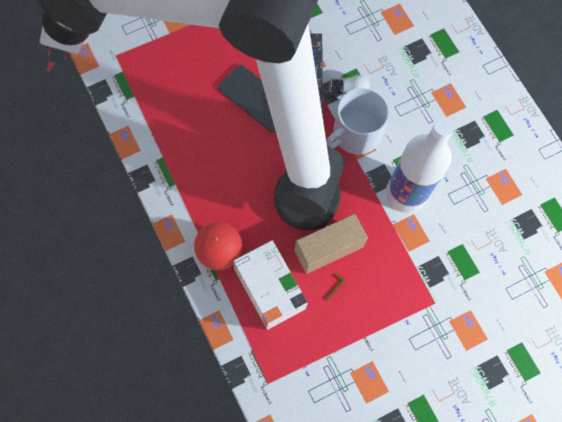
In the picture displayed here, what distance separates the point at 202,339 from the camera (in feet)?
6.904

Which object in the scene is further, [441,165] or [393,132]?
[393,132]

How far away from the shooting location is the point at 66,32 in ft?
3.615

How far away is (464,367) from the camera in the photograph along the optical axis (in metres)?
1.343

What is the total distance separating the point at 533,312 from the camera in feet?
4.516

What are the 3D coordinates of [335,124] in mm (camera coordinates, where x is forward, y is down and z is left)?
(1438, -160, -100)

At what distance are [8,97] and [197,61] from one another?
1.037m

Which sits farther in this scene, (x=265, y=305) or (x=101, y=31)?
(x=101, y=31)

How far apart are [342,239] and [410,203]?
0.469 feet

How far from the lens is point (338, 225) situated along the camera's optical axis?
134.3 centimetres

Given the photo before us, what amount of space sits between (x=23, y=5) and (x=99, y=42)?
104.6 cm

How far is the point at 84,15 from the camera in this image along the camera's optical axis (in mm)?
1019

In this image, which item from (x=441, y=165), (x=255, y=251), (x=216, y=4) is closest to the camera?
(x=216, y=4)

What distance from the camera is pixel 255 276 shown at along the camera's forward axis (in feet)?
4.316

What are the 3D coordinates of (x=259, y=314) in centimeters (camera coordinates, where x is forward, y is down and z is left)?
(134.7, 17.9, 3.7)

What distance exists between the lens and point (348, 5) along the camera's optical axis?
5.106ft

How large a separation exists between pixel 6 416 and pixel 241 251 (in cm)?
105.4
